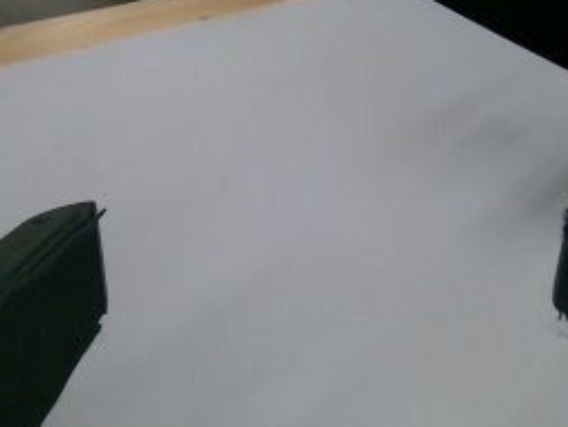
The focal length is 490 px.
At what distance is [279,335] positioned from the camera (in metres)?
0.24

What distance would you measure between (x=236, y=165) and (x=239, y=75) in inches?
4.38

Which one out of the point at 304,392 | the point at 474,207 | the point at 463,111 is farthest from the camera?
the point at 463,111

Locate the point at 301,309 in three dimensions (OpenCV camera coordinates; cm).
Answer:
(0.9, 4.8, 25.1)

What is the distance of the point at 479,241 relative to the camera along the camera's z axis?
0.30 meters

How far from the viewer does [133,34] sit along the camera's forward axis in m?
0.45

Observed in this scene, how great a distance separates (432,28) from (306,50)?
16.6cm

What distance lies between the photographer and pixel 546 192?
34.9 centimetres

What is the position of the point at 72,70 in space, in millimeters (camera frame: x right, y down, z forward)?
(-161, -109, 365)

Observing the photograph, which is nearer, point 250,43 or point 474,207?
point 474,207

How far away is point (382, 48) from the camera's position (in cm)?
46.6

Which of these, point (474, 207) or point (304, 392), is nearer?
point (304, 392)

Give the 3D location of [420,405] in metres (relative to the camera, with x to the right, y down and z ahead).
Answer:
(0.062, 0.087, 0.225)

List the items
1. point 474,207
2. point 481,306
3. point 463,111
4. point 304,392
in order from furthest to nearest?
1. point 463,111
2. point 474,207
3. point 481,306
4. point 304,392

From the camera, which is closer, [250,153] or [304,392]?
[304,392]

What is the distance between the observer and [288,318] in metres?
0.25

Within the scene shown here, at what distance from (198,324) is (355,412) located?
82mm

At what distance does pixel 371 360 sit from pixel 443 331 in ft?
0.15

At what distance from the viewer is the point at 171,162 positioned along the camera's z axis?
31.2 cm

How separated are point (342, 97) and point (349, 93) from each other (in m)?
0.01

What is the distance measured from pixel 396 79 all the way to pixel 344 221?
0.625 ft

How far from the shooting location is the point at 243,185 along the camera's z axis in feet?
1.01

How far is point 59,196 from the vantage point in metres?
0.28
